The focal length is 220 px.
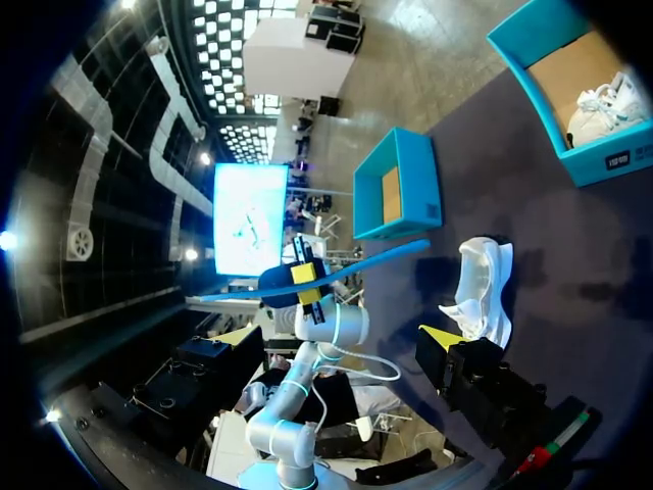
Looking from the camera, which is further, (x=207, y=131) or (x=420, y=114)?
(x=207, y=131)

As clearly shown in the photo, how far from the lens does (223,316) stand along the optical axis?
632.3 cm

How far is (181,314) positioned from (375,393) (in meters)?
6.700

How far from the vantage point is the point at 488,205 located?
0.408 metres

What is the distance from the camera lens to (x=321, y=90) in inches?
192.55

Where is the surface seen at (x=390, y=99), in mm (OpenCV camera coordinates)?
(666, -2049, 2328)

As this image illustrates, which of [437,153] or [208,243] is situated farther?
[208,243]

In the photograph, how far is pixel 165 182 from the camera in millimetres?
4242

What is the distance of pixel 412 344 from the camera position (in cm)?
66.8

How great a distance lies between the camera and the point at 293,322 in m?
3.258

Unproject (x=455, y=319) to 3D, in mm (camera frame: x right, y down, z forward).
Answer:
(213, 126, 346)

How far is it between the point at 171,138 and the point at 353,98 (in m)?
4.990

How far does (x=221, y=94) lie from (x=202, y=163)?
2465 mm

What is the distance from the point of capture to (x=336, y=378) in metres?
1.146

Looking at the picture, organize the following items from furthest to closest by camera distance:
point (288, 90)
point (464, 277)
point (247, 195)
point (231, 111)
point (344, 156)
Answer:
point (231, 111) → point (288, 90) → point (344, 156) → point (247, 195) → point (464, 277)

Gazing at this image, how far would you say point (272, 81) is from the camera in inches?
173.10

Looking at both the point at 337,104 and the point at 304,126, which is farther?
the point at 304,126

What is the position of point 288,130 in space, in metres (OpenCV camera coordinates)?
(-1.790, -4.106, 6.325)

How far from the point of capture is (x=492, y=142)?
0.369 m

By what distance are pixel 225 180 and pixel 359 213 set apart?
1.315 meters

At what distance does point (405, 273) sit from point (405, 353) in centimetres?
30.2

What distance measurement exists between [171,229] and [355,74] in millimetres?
6376

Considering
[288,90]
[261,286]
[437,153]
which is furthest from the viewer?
[288,90]
